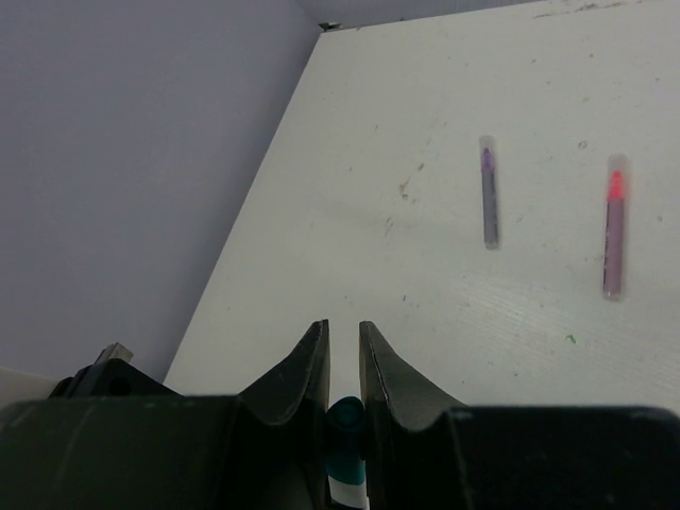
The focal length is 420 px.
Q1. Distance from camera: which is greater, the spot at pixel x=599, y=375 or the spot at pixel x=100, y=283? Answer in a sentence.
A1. When the spot at pixel x=599, y=375 and the spot at pixel x=100, y=283 are compared by camera distance, the farther is the spot at pixel x=100, y=283.

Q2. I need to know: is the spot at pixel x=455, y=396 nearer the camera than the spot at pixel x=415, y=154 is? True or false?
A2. true

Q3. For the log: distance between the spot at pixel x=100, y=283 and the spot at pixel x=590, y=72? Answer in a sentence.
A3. distance from the spot at pixel x=100, y=283 to the spot at pixel x=590, y=72 is roughly 65.8 cm

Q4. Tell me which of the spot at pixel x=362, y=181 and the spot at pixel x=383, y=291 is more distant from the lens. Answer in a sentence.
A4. Of the spot at pixel x=362, y=181 and the spot at pixel x=383, y=291, the one with the larger depth is the spot at pixel x=362, y=181.

